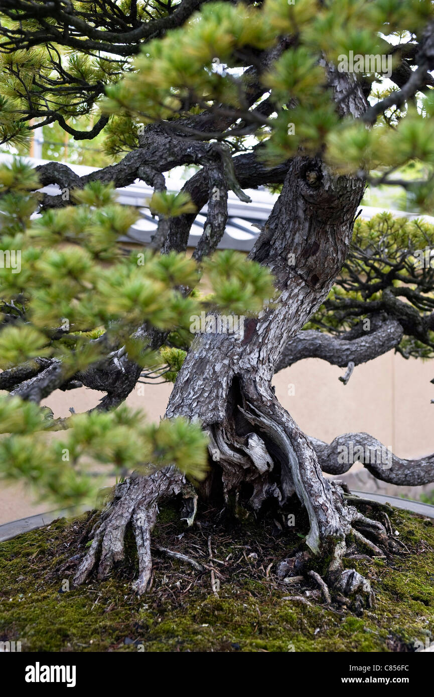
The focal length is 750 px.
Prompt: Can you tell me whether the gnarled root near (317, 500) or the curved branch near (341, 346) is closer to the camera? Format: JSON
Response: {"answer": "gnarled root"}

Prompt: What is the true length of the small twig on soil near (212, 574), not its size in pixels? Use centimeters. Format: JSON
Response: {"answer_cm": 5.3}

Prompt: Width across the curved branch near (341, 346), please. Use centimeters. Format: JSON
Response: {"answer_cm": 3.8}

Prompt: Which is larger in absolute terms, the exposed root near (141, 518) or the gnarled root near (317, 500)? Format: JSON
Response: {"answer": "gnarled root"}

Prompt: Quick check: the exposed root near (141, 518) wider than 10 centimetres? Format: JSON
Response: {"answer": false}

Prompt: Can you estimate how wide the gnarled root near (317, 500) actually is? Use centimeters. Format: JSON
Response: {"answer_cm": 5.7}

